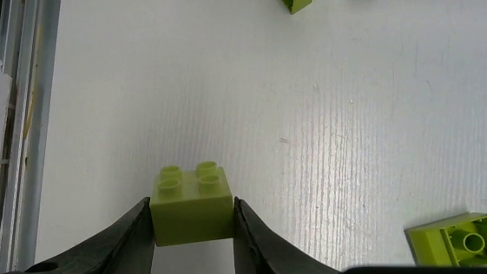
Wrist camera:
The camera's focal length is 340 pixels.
How wide must the gripper open to fit around the green-and-lime lego @ x=190, y=203? Roughly is fine.

~31 millimetres

